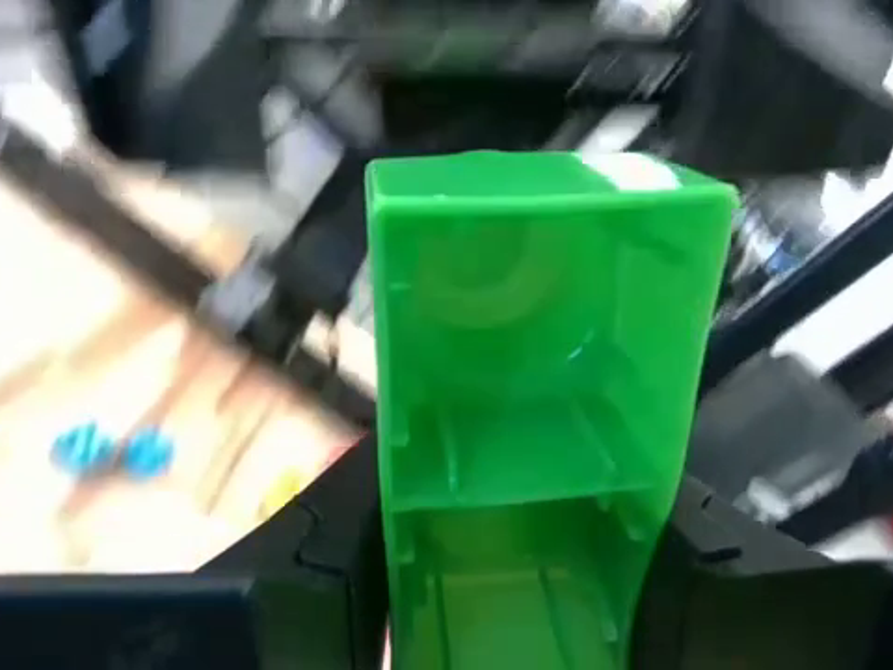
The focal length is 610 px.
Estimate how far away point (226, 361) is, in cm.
64.3
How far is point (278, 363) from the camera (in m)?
0.680
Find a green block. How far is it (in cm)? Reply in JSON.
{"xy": [581, 453], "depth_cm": 7.6}
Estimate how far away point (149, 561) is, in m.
0.444
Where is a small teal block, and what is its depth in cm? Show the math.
Location: (147, 456)
Edge pixels: (148, 428), (148, 477)
Apparent span = 477 − 428 = 49 px
Actual span ≈ 3.9 cm
Distance from the camera = focal length × actual span / apparent span = 610 × 3.9 / 49 = 48.6 cm
